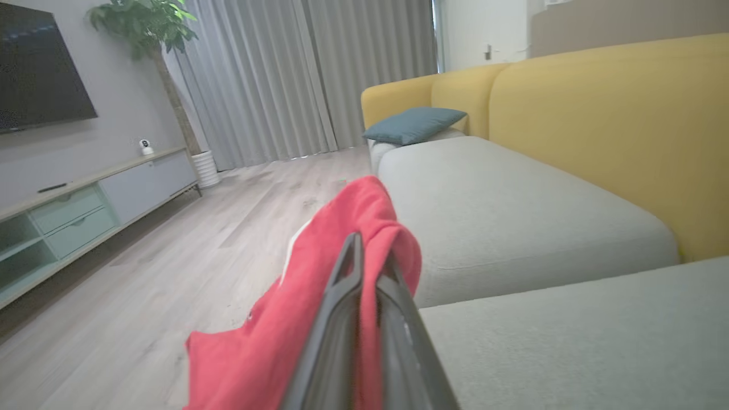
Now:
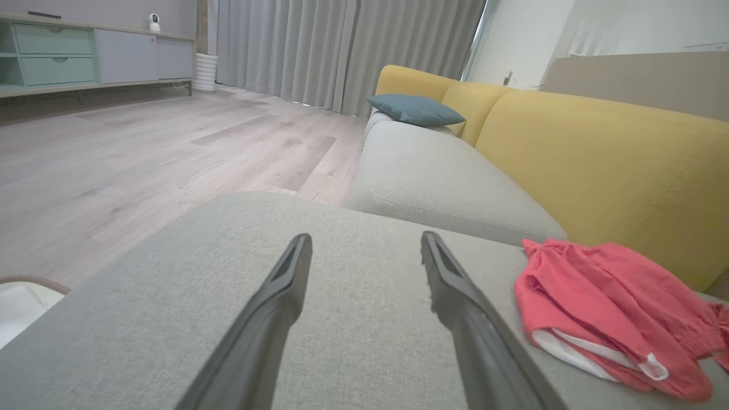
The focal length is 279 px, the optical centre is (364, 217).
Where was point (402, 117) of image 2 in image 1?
[404, 140]
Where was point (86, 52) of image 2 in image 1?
[98, 205]
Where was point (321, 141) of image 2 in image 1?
[334, 190]
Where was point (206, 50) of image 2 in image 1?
[199, 149]
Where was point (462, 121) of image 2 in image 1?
[464, 115]
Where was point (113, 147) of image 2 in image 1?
[153, 286]
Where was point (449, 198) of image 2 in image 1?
[512, 236]
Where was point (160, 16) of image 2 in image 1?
[149, 139]
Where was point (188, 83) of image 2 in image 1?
[195, 186]
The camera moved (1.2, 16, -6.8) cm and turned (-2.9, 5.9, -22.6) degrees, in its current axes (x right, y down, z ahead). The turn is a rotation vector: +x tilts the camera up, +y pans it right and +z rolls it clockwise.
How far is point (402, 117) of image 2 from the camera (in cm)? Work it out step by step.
Same point in image 1: (404, 140)
Lens distortion: small
Without the rotation = (404, 140) rotated by (2.9, -5.9, 22.6) degrees = (405, 142)
Parallax in y = 142 − 117 = 25 px
Pixels from centre = 142 − 217 = -75 px
Depth = (focal length × move down − pixels from centre × move ahead) / parallax = (279 × 16 − (-75) × (-6.8)) / 25 = (4464 − 510) / 25 = 3954 / 25 = 158.2 cm
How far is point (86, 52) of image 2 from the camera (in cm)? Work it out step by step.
Same point in image 1: (98, 205)
Lens distortion: too large to triangulate
Depth ≈ 152.6 cm
